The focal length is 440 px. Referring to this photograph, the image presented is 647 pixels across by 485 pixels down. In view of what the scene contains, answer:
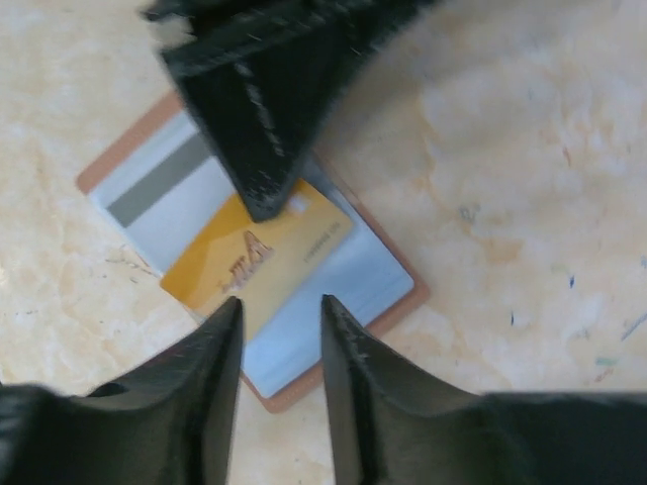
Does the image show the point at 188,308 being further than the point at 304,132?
Yes

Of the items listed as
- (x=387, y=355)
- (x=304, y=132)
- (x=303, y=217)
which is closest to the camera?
(x=387, y=355)

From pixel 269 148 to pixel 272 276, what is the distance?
7.0cm

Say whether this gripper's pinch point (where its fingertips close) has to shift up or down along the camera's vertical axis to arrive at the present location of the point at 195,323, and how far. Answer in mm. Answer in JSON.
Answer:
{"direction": "down", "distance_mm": 21}

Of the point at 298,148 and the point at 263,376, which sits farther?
the point at 263,376

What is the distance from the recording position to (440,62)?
21.6 cm

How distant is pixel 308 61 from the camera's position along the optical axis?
0.14 m

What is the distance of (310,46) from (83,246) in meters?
0.16

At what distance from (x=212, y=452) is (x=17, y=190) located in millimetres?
211

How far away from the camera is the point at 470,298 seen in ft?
0.74

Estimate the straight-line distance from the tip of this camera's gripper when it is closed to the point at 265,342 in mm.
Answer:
73

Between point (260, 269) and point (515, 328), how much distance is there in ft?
0.43

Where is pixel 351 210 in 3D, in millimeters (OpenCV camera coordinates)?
(13, -15, 213)

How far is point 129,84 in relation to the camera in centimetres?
21.6

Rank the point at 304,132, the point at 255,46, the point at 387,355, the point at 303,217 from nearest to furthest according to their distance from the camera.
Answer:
the point at 387,355
the point at 255,46
the point at 304,132
the point at 303,217

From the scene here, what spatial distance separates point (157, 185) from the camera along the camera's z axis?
8.04 inches

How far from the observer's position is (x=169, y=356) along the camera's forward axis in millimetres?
90

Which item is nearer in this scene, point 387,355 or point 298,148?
point 387,355

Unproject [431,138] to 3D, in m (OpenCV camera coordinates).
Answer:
(0.052, -0.051, 0.219)

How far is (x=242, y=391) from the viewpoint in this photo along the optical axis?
8.95 inches

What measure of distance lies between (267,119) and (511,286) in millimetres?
148

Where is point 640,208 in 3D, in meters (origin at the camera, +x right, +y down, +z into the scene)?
(0.154, -0.016, 0.222)

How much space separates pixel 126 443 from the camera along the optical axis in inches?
1.72

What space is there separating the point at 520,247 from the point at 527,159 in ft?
0.14

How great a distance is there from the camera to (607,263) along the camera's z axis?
0.735ft

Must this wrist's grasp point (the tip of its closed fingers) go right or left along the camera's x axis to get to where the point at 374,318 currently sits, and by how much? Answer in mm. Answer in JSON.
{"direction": "right", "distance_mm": 40}

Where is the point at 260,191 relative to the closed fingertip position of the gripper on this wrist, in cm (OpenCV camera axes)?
(-1.2, -4.3, 3.2)
